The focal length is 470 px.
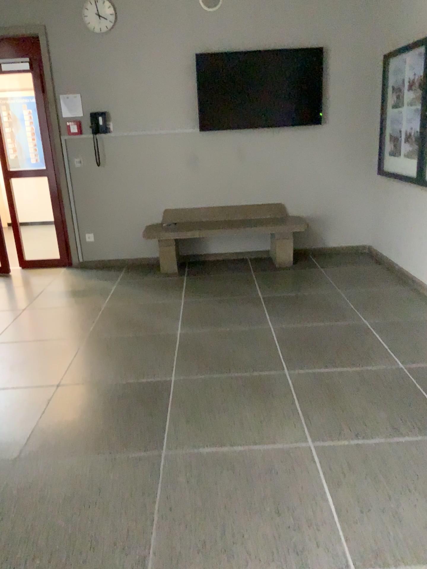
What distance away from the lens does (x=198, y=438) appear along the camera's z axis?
2.28 m

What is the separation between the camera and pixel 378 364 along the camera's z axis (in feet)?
9.43

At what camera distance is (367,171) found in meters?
4.81

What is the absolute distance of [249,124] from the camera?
487 centimetres

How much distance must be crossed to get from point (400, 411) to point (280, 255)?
98.0 inches

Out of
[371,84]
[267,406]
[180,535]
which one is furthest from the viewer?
[371,84]

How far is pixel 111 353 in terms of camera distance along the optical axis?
10.5ft

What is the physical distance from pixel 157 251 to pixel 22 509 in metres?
3.32

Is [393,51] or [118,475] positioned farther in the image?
[393,51]

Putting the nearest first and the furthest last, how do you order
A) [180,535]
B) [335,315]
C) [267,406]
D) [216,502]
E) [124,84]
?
1. [180,535]
2. [216,502]
3. [267,406]
4. [335,315]
5. [124,84]

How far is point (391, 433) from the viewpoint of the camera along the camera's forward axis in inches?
88.0

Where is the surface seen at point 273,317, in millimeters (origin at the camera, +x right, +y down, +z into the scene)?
(472, 307, 3656)

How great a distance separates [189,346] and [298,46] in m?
3.35

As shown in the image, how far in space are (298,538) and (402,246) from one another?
130 inches

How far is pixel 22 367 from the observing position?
307cm

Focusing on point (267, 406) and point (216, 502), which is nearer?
point (216, 502)

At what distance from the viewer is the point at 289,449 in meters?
2.16

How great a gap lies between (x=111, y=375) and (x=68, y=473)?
2.87ft

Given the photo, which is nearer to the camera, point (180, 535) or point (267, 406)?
point (180, 535)

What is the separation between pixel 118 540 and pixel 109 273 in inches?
138

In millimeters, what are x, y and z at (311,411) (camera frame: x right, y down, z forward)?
(510, 686, 2438)

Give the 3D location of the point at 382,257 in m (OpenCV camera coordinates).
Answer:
(1.72, -0.21, 4.78)

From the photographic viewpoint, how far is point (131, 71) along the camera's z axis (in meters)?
4.86
